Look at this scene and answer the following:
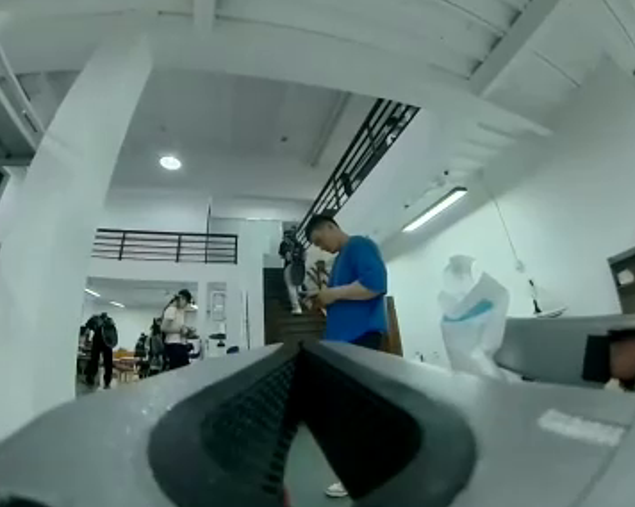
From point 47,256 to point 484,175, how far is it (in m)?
3.981

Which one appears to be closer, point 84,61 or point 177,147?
point 84,61

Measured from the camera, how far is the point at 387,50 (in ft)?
4.947

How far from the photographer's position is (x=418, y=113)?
7.712 ft

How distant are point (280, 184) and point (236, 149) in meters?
1.457

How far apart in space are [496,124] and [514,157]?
97.4 centimetres

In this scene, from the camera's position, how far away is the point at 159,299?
552.0cm

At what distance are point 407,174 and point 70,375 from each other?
3.214m

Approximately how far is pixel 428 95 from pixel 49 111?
5652 mm

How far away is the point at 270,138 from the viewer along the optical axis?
5.695 m

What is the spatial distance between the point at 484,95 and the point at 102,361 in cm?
623.0

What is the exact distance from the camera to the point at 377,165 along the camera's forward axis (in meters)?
3.205

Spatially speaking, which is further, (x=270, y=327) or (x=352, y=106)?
(x=352, y=106)

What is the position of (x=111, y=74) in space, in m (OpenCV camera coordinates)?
(-0.896, -0.765, 0.815)

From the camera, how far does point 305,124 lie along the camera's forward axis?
547.5cm

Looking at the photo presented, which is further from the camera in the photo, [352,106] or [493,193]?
[352,106]

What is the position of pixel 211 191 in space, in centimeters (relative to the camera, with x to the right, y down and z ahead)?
(-260.7, -148.5, 616.4)

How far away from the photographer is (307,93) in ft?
15.428

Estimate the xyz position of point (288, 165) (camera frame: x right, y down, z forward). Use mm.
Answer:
(-752, -2308, 6741)

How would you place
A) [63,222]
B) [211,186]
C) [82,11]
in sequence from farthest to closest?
[211,186], [82,11], [63,222]

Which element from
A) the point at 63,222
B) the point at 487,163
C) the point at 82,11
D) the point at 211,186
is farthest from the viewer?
the point at 211,186

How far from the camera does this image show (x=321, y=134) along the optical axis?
19.244 feet

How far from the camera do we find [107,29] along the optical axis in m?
0.944
